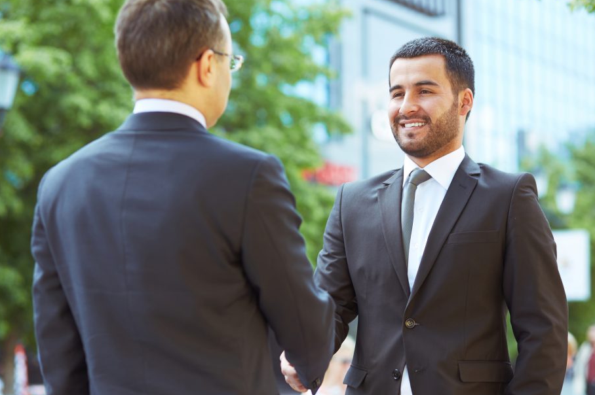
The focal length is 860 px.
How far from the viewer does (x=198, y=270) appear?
2042 mm

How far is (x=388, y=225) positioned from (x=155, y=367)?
135cm

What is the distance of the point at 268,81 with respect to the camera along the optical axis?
18.1 m

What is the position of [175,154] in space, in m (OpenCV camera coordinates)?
(-0.30, -0.11, 2.12)

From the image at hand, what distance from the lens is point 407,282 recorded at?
3053 millimetres

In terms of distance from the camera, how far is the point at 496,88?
51.9 m

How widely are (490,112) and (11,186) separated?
131ft

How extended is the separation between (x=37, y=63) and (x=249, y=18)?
214 inches

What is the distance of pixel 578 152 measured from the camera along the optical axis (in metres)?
38.6

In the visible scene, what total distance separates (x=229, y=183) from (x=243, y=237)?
0.44ft

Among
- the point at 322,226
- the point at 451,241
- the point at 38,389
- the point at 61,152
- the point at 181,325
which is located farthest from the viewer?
the point at 38,389

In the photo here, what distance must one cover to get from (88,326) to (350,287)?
1.34 metres

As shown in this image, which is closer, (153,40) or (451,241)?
(153,40)

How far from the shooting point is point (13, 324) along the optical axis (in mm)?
16157

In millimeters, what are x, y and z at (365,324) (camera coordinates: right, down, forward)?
(251, 468, 3153)

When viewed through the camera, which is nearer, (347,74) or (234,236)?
(234,236)

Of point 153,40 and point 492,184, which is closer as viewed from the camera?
point 153,40

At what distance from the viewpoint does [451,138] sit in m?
3.25

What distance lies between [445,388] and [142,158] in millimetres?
1406

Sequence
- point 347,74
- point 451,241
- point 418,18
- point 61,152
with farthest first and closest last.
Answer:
point 418,18, point 347,74, point 61,152, point 451,241

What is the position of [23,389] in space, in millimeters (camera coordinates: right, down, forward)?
(-8045, 5642, 25234)

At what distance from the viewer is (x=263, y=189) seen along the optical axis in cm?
208

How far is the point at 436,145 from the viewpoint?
3213 millimetres
